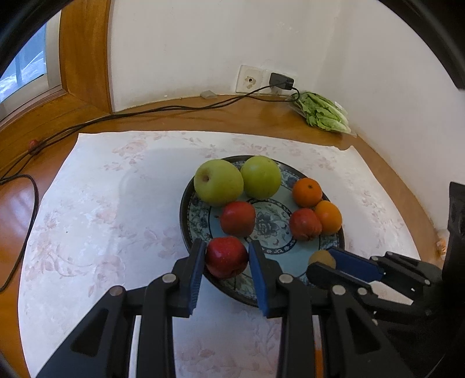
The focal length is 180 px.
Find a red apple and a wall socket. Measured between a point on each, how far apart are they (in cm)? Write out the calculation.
Red apple: pixel (227, 256), depth: about 11.1 cm
Wall socket: pixel (250, 79), depth: about 42.9 cm
Difference in the image plane: about 39.0 cm
Depth difference = 42.9 - 11.1 = 31.8 cm
Distance = sqrt(difference in the image plane^2 + depth difference^2) = sqrt(39.0^2 + 31.8^2) = 50.3 cm
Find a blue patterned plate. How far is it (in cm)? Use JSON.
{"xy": [334, 235], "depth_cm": 16.9}
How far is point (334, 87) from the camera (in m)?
0.511
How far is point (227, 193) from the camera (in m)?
0.148
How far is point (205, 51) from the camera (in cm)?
31.0
